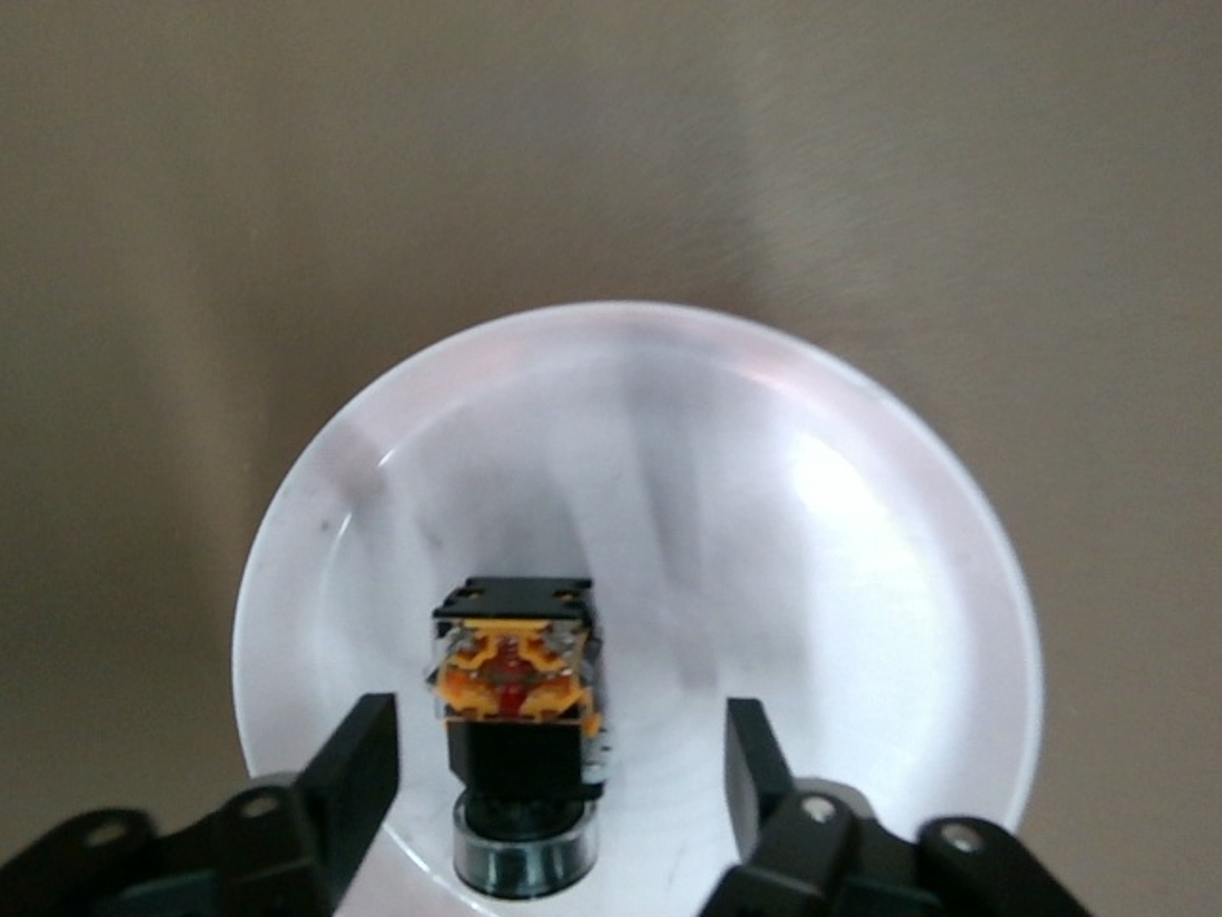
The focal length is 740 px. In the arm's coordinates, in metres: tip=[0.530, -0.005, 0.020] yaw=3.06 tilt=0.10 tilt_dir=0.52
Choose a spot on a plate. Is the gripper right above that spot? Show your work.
Plate: at (841, 574)
Going straight down, the gripper lands at: (567, 730)
Offset right in the picture ≈ 0.063 m
Offset up in the picture ≈ 0.031 m
Picture right, in the arm's axes = (cos(yaw), sin(yaw)) = (cos(3.06), sin(3.06)) = (-0.997, 0.082)
Picture up, in the arm's axes = (-sin(yaw), cos(yaw)) = (-0.082, -0.997)
Move = offset right * picture right + offset up * picture up = 0.063 * (-0.997, 0.082) + 0.031 * (-0.082, -0.997) = (-0.065, -0.026) m
New position = tip + move = (0.530, -0.005) + (-0.065, -0.026) = (0.465, -0.031) m
Distance to move = sqrt((-0.065)^2 + (-0.026)^2) = 0.070 m
Lined up (within 0.02 m)? 0.070 >= 0.02, so no
